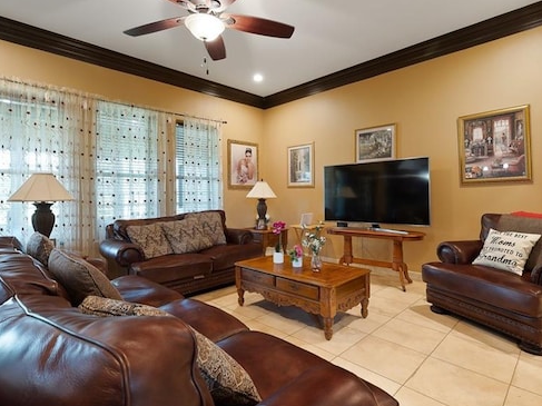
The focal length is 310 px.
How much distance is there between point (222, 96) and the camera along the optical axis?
515 cm

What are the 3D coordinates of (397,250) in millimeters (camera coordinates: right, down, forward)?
(1503, 561, 3630)

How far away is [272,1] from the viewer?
288cm

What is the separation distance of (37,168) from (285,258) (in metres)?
2.88

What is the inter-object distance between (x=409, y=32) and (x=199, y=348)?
13.0ft

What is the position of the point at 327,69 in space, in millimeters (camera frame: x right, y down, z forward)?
(847, -1980, 4529)

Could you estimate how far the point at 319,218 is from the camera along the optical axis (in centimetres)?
504

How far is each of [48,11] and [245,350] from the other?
12.2 feet

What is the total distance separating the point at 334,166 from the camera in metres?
4.42

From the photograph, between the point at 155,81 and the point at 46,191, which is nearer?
the point at 46,191

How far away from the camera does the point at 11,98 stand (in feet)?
10.9

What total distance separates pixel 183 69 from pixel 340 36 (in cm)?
228

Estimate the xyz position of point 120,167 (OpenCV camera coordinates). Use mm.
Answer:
(-1939, -466, 4079)

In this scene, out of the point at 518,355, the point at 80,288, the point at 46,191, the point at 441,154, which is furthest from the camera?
the point at 441,154

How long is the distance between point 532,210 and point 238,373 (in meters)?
3.58

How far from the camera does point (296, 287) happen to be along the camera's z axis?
264 centimetres

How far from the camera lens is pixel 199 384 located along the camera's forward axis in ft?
2.11

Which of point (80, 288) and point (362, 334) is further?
point (362, 334)

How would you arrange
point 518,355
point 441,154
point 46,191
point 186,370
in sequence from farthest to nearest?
point 441,154 > point 46,191 > point 518,355 > point 186,370

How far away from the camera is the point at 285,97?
214 inches

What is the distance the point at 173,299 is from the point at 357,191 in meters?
2.87

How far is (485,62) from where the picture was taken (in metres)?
3.36
